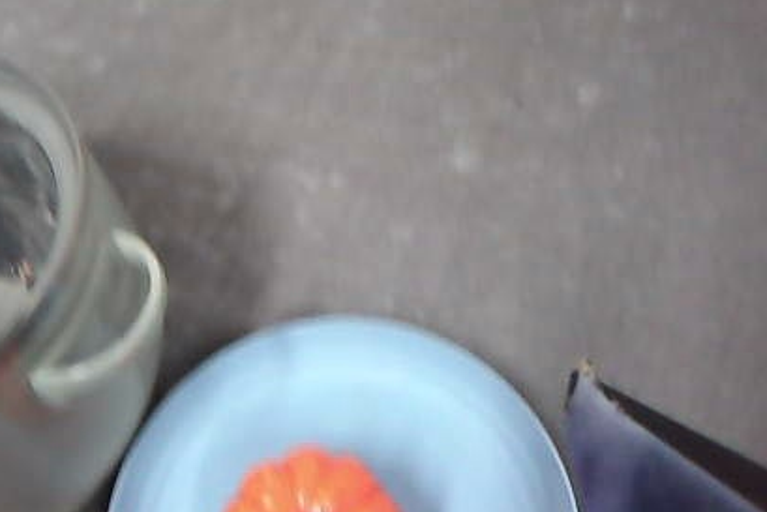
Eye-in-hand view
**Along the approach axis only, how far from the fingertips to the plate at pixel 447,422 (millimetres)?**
Around 222mm.

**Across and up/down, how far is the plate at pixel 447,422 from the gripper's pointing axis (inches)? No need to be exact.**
Right by 3in / down by 6in.

